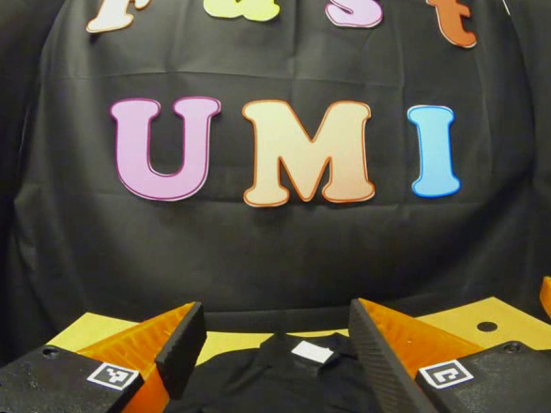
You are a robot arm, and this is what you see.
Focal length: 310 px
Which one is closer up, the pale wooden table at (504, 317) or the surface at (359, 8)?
the pale wooden table at (504, 317)
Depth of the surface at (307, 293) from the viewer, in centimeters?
roughly 79.7 cm
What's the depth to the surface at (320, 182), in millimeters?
roughly 746 mm
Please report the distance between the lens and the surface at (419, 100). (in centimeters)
roughly 71.9 cm
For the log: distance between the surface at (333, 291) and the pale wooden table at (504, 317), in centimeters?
roughly 47.2 cm
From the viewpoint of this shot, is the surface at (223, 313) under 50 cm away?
no
